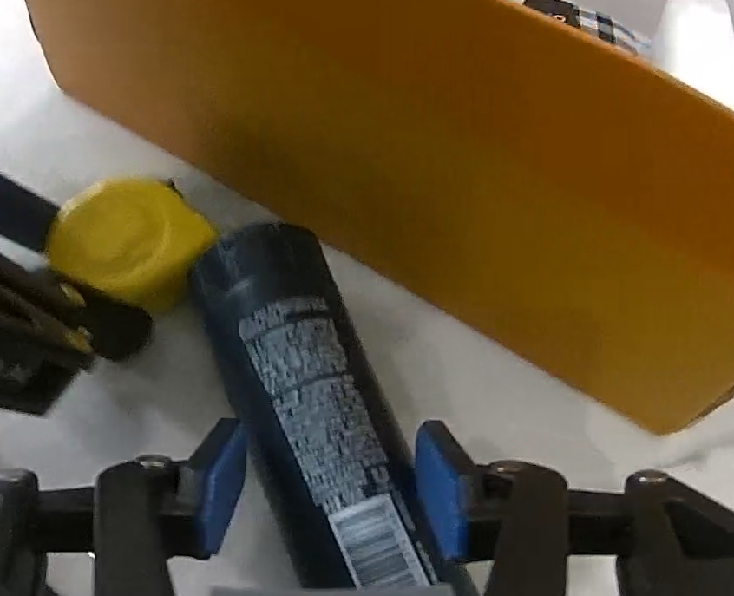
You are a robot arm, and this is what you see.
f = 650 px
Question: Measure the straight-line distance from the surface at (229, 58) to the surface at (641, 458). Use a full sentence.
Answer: The surface at (229, 58) and the surface at (641, 458) are 17.6 centimeters apart.

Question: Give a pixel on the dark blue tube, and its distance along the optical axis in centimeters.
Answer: (321, 400), 15.8 centimeters

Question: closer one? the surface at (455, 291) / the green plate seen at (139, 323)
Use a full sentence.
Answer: I can't see the green plate here.

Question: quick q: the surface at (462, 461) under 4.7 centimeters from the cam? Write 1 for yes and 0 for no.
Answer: 0

